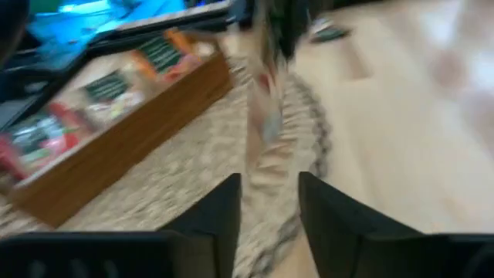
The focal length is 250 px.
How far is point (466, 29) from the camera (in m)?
0.31
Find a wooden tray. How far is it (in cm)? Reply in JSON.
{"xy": [60, 188], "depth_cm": 20.9}
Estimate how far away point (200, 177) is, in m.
0.23
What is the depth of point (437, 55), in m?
0.29
